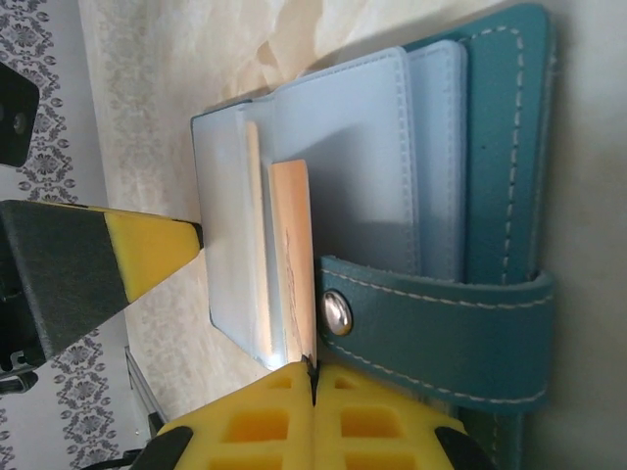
Which one is more distant from the lens: the spot at (395, 347) or the orange-tan card at (293, 255)?
The orange-tan card at (293, 255) is the farther one.
Estimate the distance that separates the open teal wallet at (490, 147) and the orange-tan card at (293, 255). Give it in centimetres.
roughly 4.9 cm
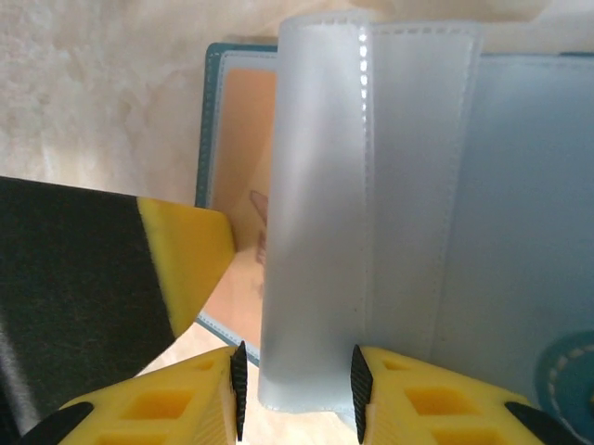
Estimate the distance that separates the spot at (363, 190) and the spot at (444, 107). Give it in centimetres.
roughly 2.4 cm
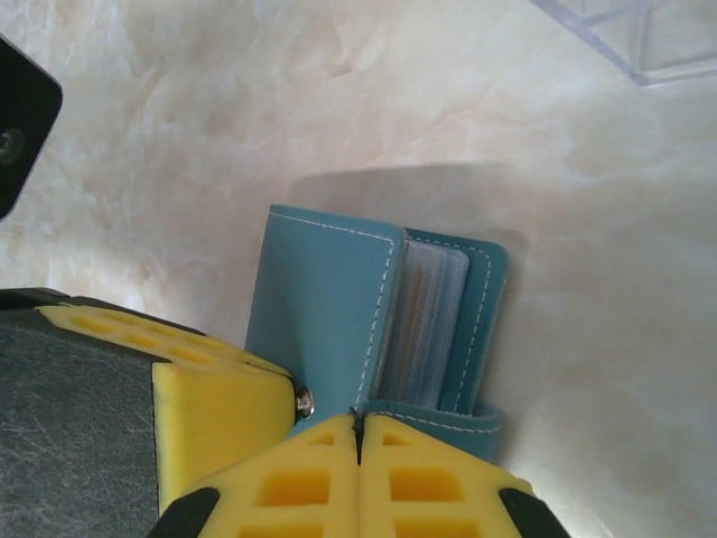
Estimate the distance that separates the spot at (392, 289) and the cards at (430, 319). Give it in centimetres.
roughly 2.0 cm
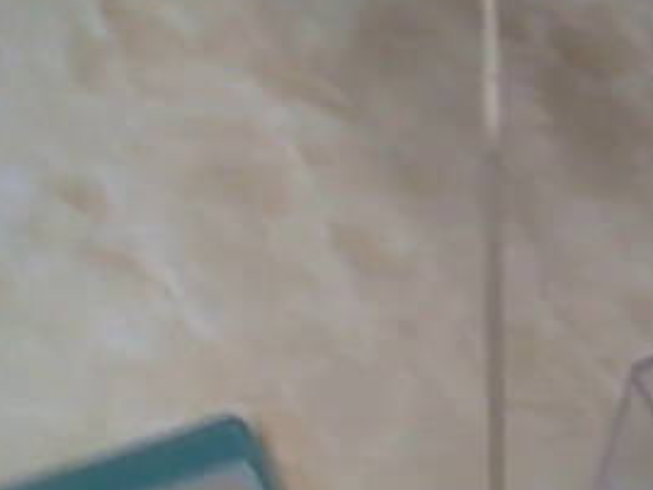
Estimate the distance that separates the spot at (321, 190) and the spot at (343, 224). Give it in centimetres.
roughly 1.6 cm
